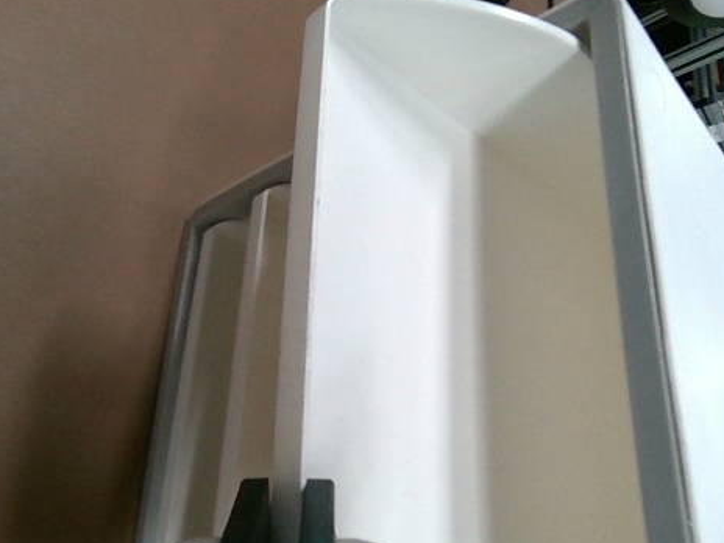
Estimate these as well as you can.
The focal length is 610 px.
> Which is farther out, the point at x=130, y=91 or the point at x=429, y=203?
Farther: the point at x=130, y=91
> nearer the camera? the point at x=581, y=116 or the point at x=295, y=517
The point at x=295, y=517 is closer to the camera.
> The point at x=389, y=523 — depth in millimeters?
Looks like 203 millimeters.
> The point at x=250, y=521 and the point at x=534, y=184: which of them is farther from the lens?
It would be the point at x=534, y=184.
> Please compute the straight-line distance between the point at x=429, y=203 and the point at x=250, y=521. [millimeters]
Around 167 millimeters, point to point.
